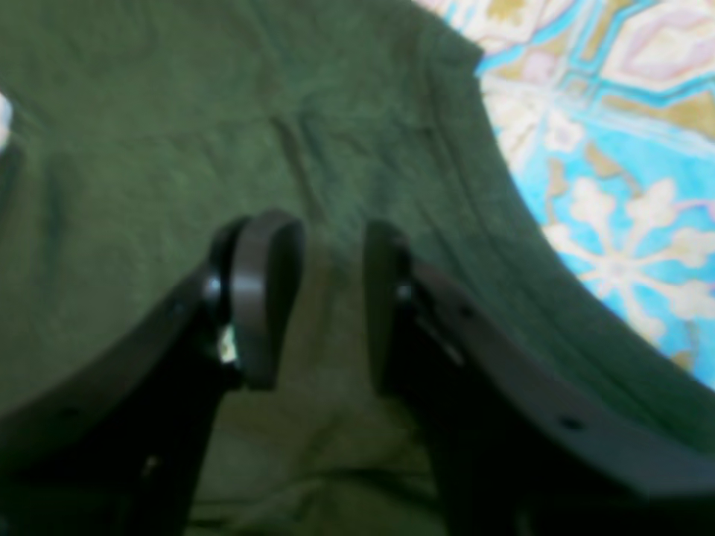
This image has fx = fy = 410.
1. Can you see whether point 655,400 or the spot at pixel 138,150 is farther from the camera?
spot at pixel 138,150
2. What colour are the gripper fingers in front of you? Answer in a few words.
Black or dark grey
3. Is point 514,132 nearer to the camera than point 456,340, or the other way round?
point 456,340
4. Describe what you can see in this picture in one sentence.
Two dark gripper fingers point at a piece of dark green cloth lying over a surface with a colourful blue, white and tan pattern that includes snowflake-like shapes.
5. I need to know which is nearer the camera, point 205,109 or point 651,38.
point 651,38
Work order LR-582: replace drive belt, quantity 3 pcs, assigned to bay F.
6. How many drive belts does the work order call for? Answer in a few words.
3 pcs
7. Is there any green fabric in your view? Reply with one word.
Yes
